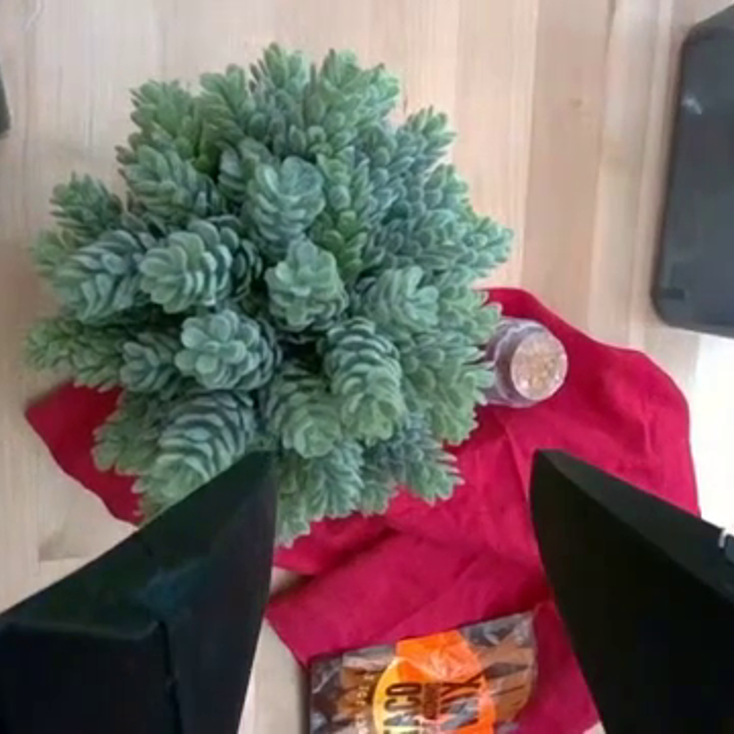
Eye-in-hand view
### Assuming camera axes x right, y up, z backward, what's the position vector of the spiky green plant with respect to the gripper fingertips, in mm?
-27, 34, -58

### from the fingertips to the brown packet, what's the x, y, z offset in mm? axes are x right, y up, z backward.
44, -142, -228

